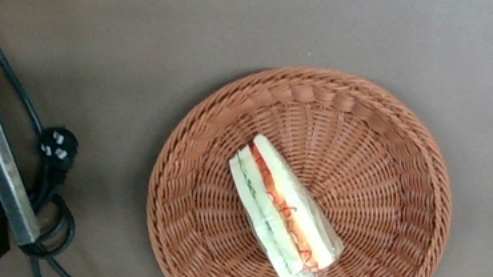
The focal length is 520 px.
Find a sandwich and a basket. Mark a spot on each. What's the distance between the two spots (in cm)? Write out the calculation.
Sandwich: pixel (284, 215), depth ≈ 46.0 cm
Basket: pixel (300, 97), depth ≈ 49.4 cm
Gap in the image plane ≈ 11.2 cm
Depth gap = 49.4 - 46.0 = 3.4 cm
Straight-line distance = √(gap in the image plane² + depth gap²) = √(11.2² + 3.4²) = 11.7 cm
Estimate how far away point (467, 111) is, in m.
0.524
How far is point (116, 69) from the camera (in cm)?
49.6
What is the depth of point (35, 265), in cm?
55.5
